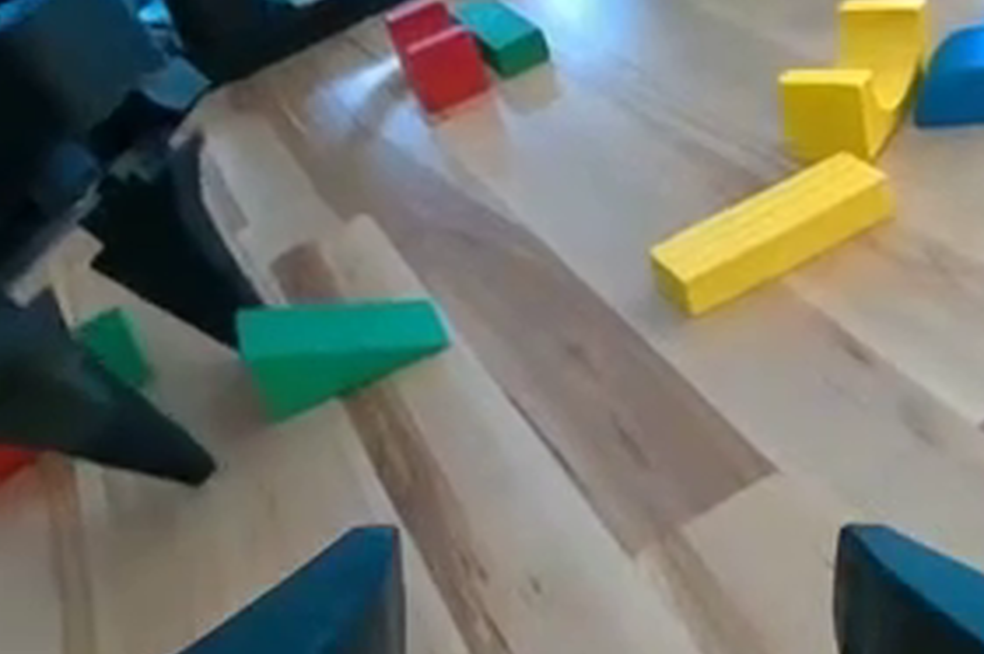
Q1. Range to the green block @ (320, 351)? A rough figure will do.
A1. Its depth is about 36 cm.

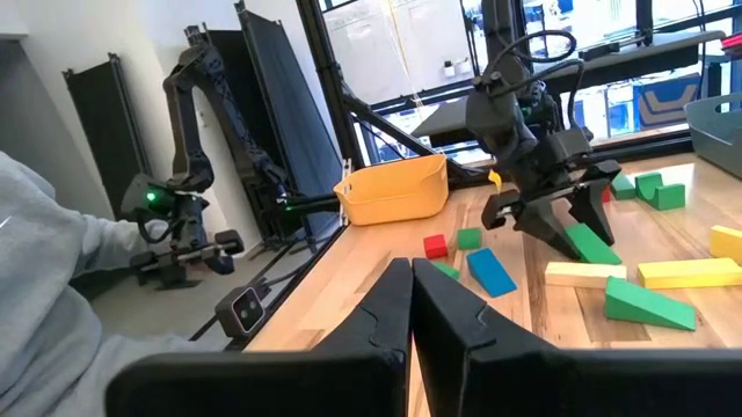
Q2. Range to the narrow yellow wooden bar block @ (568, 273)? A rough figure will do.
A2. Its depth is about 38 cm.

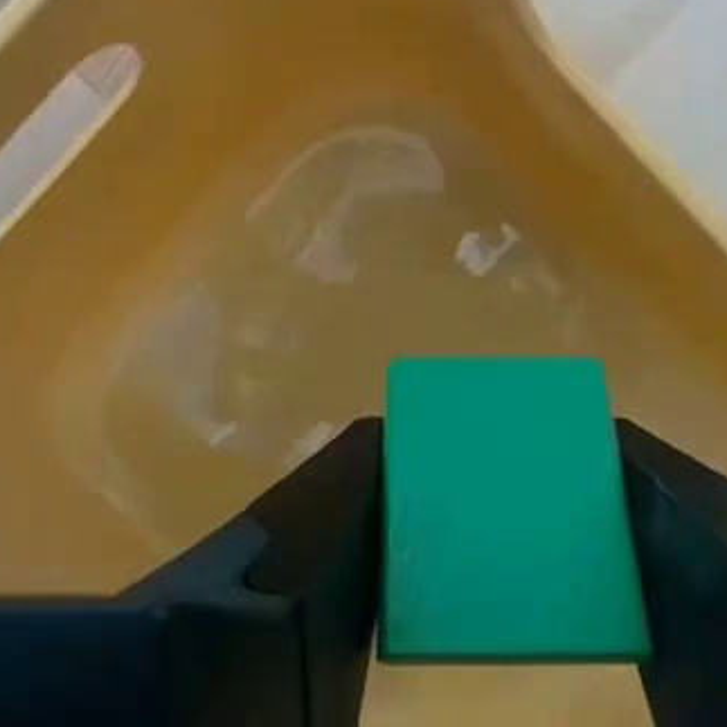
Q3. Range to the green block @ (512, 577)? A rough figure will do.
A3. Its depth is about 8 cm.

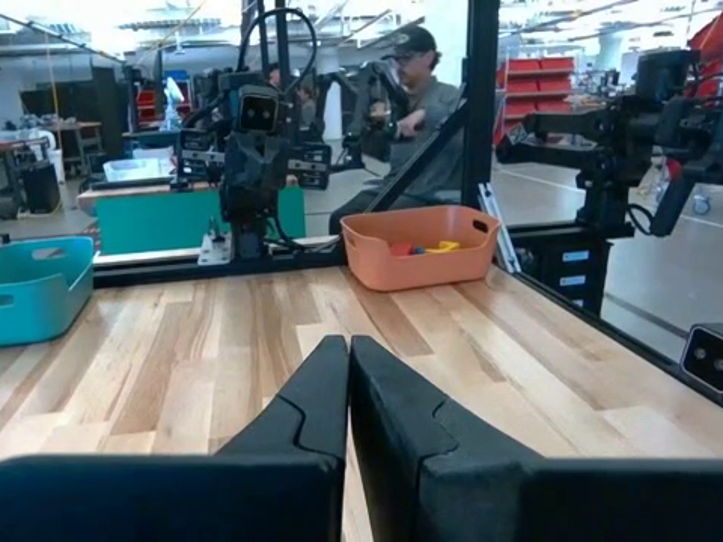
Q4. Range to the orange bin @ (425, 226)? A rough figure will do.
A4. Its depth is about 76 cm.

